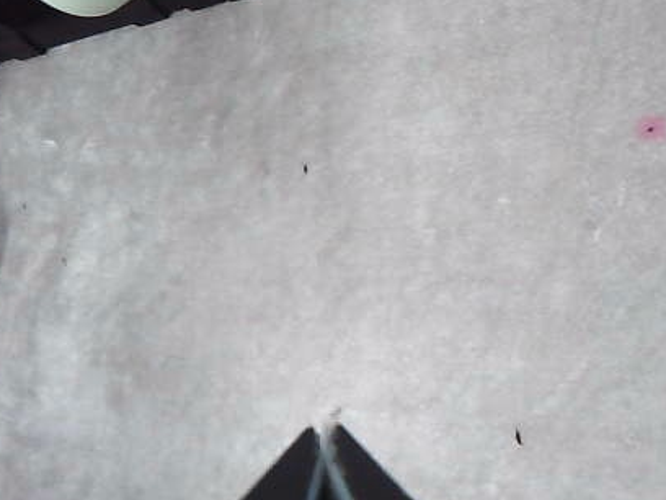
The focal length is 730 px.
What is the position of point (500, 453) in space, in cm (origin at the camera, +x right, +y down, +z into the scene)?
(7.1, 8.6, 30.6)

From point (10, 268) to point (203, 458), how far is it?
19.8 cm

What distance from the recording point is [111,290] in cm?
43.2

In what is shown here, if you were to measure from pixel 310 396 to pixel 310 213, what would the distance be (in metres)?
0.091

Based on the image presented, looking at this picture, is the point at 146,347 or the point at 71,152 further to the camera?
the point at 71,152

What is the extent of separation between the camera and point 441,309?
0.328 m

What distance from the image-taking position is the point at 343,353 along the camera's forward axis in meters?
0.349

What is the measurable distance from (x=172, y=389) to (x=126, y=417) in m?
0.038

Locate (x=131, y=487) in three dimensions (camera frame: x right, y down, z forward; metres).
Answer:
(-0.114, 0.134, 0.408)

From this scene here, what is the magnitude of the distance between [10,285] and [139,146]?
0.449 feet

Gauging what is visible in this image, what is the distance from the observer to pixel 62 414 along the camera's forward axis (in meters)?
0.442

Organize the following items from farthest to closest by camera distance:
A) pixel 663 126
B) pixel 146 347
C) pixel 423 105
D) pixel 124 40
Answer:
pixel 124 40
pixel 146 347
pixel 423 105
pixel 663 126

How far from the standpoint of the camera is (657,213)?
28.8 centimetres

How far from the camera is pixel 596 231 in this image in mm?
299

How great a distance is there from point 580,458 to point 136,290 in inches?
10.10

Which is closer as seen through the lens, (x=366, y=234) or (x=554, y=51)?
(x=554, y=51)

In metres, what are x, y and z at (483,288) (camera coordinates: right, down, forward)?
(0.066, 0.017, 0.319)

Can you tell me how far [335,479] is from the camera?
10.6cm

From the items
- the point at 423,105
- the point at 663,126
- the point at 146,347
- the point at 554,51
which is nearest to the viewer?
the point at 663,126

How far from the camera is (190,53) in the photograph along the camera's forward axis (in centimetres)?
42.1

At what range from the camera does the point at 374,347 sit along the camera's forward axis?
34.2 centimetres

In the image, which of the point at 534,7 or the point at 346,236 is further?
the point at 346,236

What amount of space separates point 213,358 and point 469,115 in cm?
18.0
